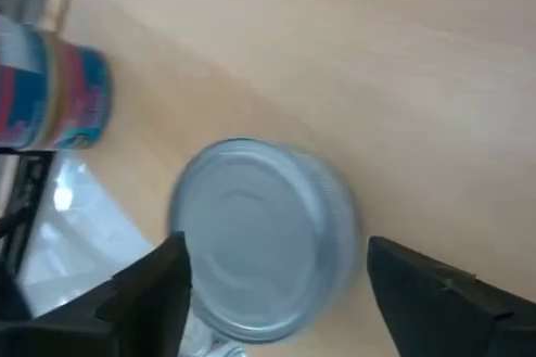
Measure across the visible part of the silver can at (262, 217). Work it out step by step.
Real size: about 7.3 cm
Opposite edges: (255, 140), (274, 341)
Size in pixels = sqrt((274 - 255)^2 + (341 - 140)^2) = 202 px
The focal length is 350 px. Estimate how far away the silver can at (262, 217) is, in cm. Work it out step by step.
Distance from the camera = focal length * real size / size in pixels = 350 * 7.3 / 202 = 12.6 cm
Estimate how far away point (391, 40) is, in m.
0.141
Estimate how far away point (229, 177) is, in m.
0.135
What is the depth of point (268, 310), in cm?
12.5
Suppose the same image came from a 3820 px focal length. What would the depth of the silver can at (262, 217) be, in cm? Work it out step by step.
Distance from the camera = focal length * real size / size in pixels = 3820 * 7.3 / 202 = 138.0 cm
